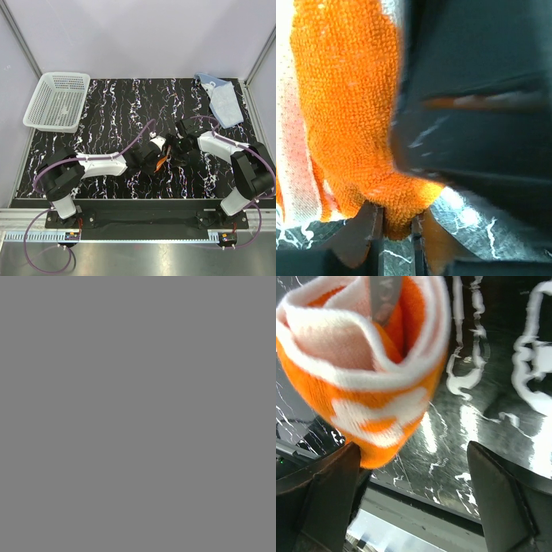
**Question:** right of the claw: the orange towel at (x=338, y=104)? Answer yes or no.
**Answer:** No

